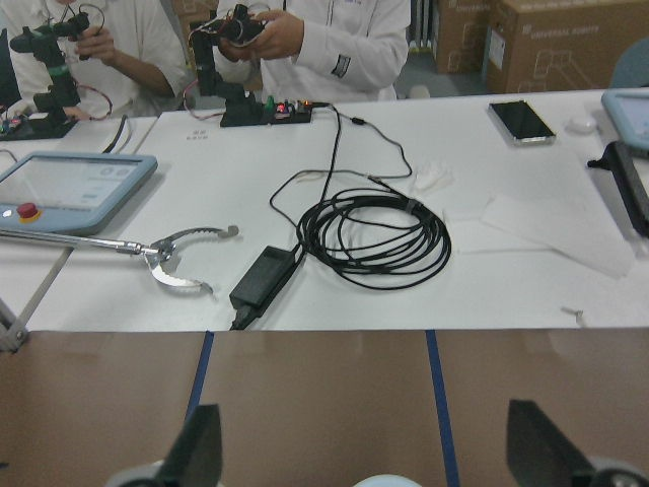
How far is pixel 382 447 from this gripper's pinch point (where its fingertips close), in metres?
0.280

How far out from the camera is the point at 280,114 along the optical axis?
1.009 metres

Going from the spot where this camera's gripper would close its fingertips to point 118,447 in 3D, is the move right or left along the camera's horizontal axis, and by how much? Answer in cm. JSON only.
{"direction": "left", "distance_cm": 20.2}

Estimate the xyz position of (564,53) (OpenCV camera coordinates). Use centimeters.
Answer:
(114.4, -91.6, 226.2)

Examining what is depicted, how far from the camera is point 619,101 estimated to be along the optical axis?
0.887 meters

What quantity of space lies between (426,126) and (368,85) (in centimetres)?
35.2

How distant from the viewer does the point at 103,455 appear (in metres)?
0.426

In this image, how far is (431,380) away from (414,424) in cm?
4.8

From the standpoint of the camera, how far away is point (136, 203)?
2.742ft

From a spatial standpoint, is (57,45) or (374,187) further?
(57,45)

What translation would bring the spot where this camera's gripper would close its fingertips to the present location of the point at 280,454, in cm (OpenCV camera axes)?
(-5.2, 12.7, 25.4)

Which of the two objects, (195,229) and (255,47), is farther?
(255,47)

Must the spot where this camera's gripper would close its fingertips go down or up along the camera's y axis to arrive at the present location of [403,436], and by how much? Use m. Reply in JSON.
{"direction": "down", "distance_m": 0.113}

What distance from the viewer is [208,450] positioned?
131 millimetres

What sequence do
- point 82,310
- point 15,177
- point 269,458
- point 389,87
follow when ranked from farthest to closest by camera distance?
1. point 389,87
2. point 15,177
3. point 82,310
4. point 269,458

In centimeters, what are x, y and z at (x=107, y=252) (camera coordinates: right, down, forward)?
(-34.5, 1.4, 74.4)

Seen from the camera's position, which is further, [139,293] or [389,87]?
[389,87]

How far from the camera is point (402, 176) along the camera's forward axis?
32.65 inches

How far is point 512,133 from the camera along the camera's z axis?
0.883m

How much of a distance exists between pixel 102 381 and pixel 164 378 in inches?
2.55

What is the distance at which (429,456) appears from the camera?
0.402 m

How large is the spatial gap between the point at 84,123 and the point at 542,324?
1033mm

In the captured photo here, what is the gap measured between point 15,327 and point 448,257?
54.2cm

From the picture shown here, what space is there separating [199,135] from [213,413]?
0.934 metres

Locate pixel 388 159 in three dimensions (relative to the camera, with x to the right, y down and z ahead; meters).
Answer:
(0.115, -0.155, 0.872)

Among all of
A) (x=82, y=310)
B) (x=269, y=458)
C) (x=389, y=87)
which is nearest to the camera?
(x=269, y=458)

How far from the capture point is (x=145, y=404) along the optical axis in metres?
0.460
